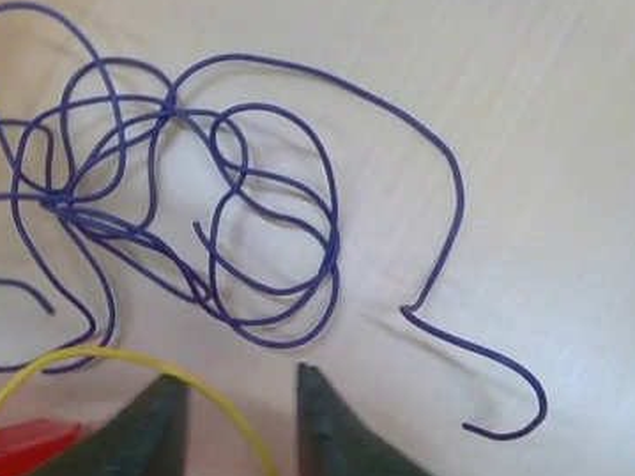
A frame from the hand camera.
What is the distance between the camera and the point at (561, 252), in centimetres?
That's 20.9 centimetres.

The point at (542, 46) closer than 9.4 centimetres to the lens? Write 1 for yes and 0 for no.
0

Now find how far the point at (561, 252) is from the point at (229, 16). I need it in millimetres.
That's roughly 124 millimetres.

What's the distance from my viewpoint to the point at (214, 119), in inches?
It's roughly 8.6 inches from the lens.

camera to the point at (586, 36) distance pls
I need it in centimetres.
21.7 centimetres from the camera.

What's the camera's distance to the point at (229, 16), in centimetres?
Estimated at 22.3 centimetres.

